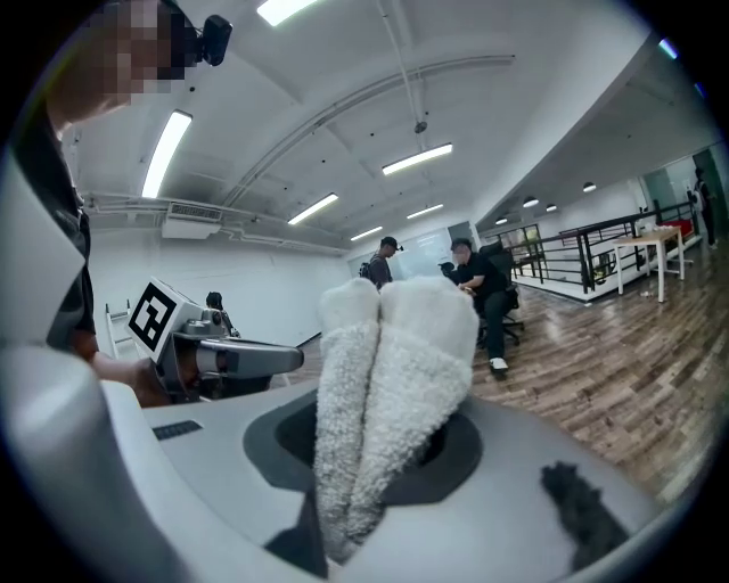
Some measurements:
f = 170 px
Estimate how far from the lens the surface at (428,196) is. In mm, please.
Roughly 5589 millimetres.
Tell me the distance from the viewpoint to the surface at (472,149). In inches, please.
Depth: 124.6 inches.
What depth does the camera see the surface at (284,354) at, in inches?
6.4 inches.
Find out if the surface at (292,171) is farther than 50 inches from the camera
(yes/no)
Yes.
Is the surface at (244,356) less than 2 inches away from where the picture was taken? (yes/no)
No.
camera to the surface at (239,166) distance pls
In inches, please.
Looks like 76.7 inches.
